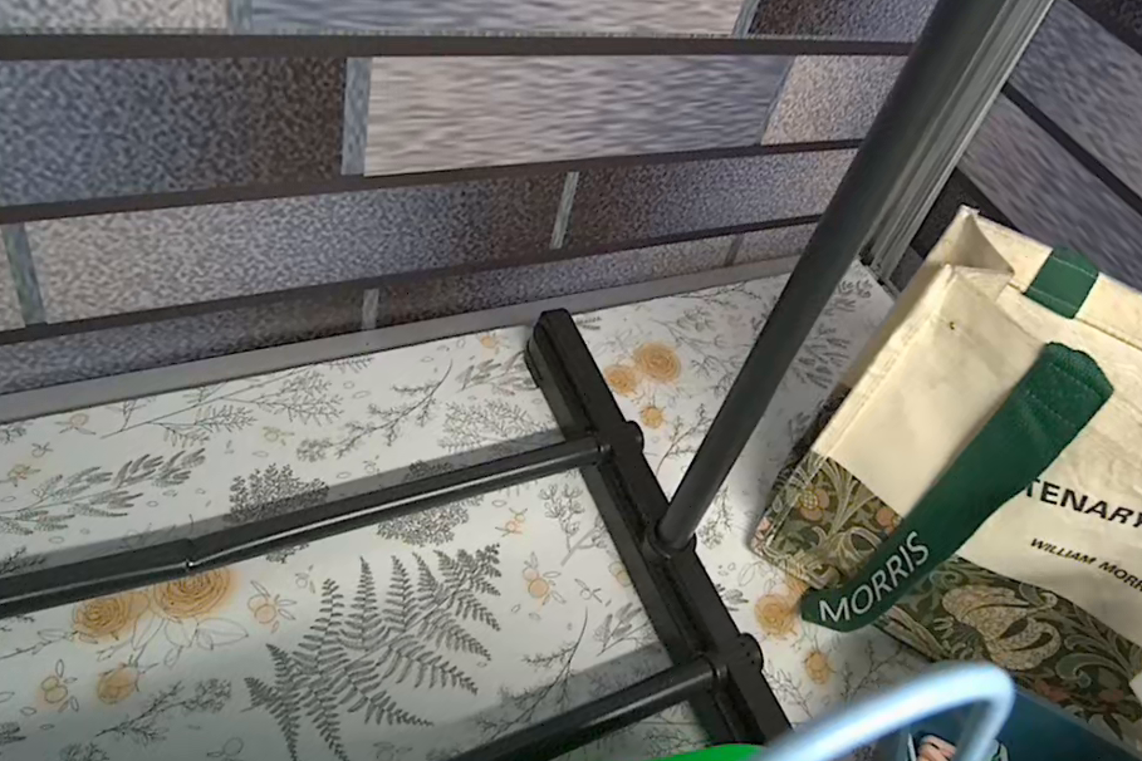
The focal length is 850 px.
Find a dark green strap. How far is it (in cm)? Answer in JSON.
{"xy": [1067, 387], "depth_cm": 44.2}
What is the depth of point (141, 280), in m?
0.528
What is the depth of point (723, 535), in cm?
59.2
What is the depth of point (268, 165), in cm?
51.9
